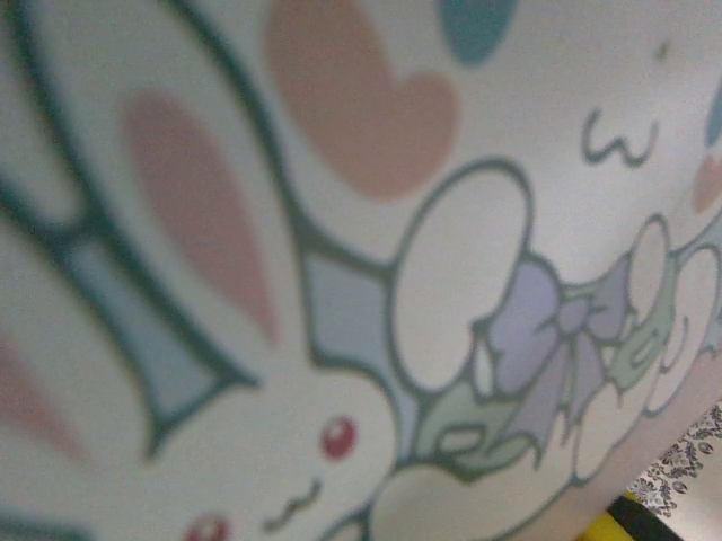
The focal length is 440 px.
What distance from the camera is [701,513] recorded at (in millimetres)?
524

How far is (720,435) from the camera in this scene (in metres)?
0.548
